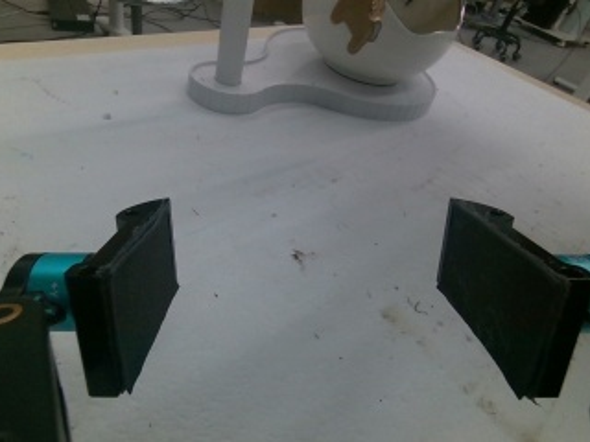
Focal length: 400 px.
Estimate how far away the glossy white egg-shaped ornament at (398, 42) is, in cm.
32.7
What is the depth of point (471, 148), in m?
0.342
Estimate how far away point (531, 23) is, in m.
3.279
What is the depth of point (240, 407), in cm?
14.2
